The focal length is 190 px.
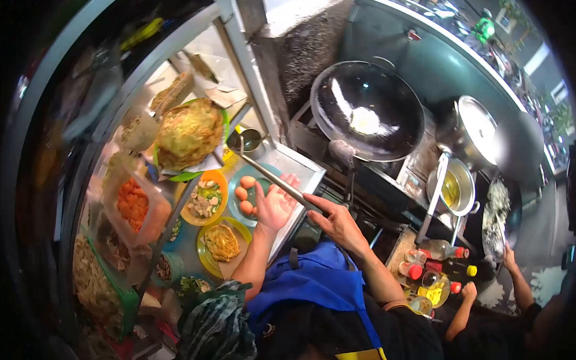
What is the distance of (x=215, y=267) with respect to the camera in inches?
23.75

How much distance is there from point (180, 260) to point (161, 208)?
1.307 feet

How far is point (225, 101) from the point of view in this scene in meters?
0.392

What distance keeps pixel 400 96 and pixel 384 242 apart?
716 mm

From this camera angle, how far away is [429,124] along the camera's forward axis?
28.43 inches

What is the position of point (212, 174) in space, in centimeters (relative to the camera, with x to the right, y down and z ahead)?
(-28.2, -2.1, 67.9)

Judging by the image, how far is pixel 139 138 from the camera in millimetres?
376

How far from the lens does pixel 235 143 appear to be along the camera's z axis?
55.7 cm

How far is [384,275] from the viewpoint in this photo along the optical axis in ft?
1.062

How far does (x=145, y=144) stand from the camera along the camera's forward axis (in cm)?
40.5

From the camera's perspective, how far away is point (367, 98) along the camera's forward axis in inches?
29.71

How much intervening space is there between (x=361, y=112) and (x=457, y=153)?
48.0 cm

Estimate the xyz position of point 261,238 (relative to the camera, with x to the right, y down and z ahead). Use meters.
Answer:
(-0.067, 0.143, 0.449)

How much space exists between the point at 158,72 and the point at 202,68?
0.178 metres

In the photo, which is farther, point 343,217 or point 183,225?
point 183,225

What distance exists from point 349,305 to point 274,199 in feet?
1.086

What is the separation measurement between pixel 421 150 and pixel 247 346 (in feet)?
2.880

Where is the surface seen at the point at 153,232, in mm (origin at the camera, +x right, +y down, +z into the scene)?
(-308, 115, 343)

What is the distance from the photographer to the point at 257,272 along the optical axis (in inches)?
16.30
